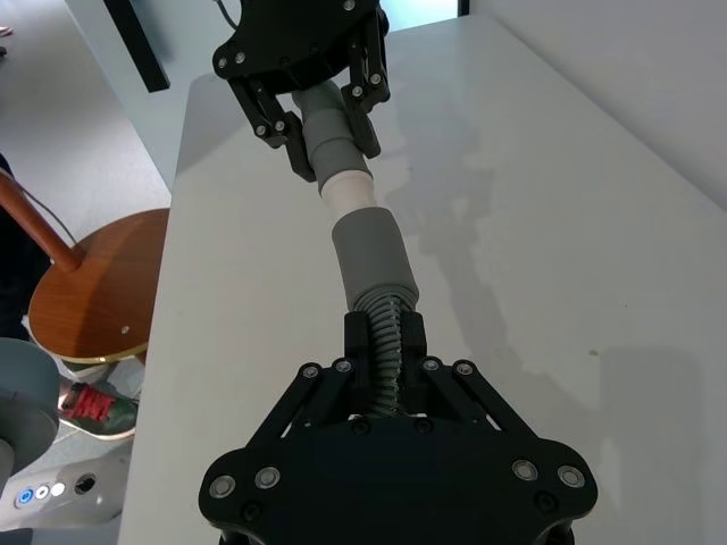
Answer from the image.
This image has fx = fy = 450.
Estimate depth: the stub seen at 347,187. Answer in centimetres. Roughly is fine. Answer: About 21 centimetres.
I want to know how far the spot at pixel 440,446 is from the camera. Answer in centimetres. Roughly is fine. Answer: About 10 centimetres.
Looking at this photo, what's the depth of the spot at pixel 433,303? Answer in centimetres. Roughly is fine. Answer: About 37 centimetres.
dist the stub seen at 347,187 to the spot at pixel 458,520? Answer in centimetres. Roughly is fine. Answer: About 15 centimetres.
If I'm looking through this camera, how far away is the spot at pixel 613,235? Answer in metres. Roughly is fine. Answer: About 0.38 metres.
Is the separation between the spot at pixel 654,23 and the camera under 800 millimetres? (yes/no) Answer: Yes.
